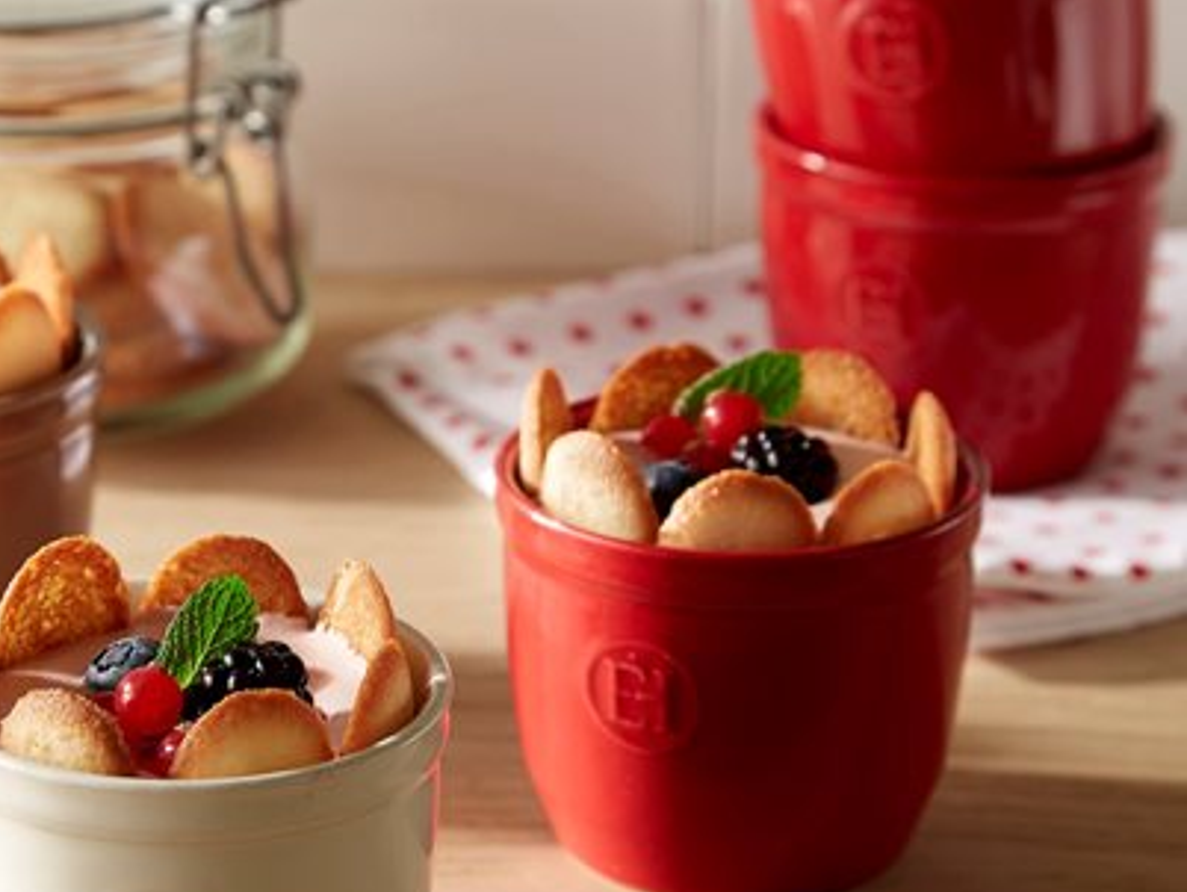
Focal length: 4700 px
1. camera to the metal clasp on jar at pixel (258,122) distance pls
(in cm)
~103.6 cm
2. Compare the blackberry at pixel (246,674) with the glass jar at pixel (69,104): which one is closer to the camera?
The blackberry
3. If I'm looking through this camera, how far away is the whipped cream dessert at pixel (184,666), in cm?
~76.2 cm
